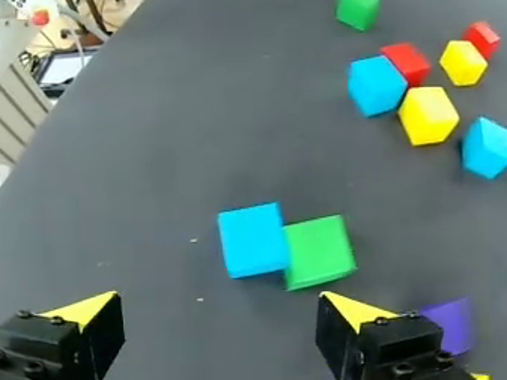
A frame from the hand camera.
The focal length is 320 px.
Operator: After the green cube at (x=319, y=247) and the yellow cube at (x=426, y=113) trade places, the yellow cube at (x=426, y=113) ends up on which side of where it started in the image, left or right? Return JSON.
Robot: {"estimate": "left"}
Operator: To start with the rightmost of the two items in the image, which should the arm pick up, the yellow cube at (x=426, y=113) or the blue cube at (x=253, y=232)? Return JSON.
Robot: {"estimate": "the yellow cube"}
